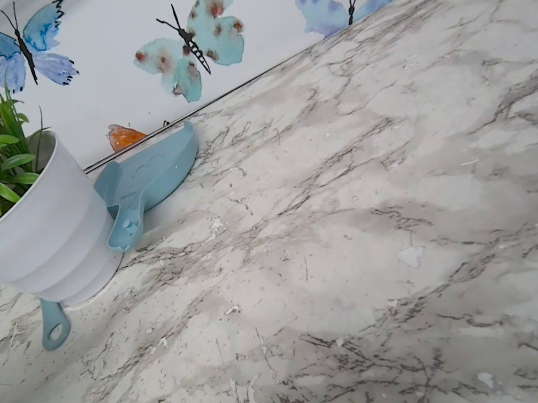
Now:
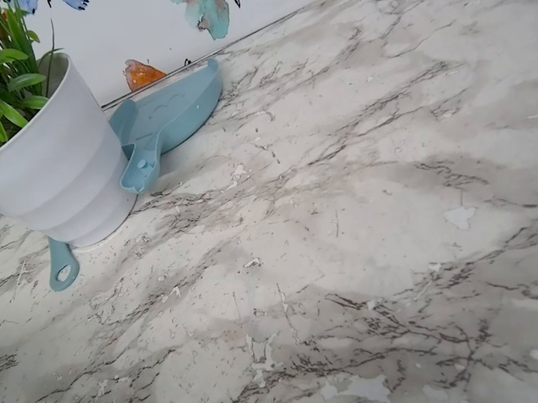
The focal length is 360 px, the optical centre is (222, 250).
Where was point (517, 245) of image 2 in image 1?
[460, 279]
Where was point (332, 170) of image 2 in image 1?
[299, 219]
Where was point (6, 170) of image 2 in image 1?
[0, 241]
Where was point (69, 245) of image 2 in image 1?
[60, 304]
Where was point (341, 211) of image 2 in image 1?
[309, 257]
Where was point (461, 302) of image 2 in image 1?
[417, 334]
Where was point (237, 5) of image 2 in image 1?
[208, 72]
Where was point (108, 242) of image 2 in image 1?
[97, 299]
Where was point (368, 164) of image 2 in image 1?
[330, 212]
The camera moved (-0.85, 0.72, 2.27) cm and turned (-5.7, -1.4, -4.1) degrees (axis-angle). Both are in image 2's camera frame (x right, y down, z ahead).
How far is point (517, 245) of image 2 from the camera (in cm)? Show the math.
In image 1: (460, 279)
Lens distortion: small
Corrected for the turn = (460, 279) rotated by (5.7, 1.4, 4.1) degrees = (470, 261)
Parallax in x = 470 - 517 = -47 px
Pixels from centre = 470 - 222 = 248 px
Depth = (focal length * move right - pixels from centre * move ahead) / parallax = (360 * (-0.85) - 248 * 2.27) / (-47) = (-306 - 562.96) / (-47) = -868.96 / (-47) = 18.5 cm
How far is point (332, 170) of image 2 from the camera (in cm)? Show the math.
In image 1: (299, 219)
Lens distortion: small, but non-square pixels can throw off triangulation
Depth: about 26.4 cm
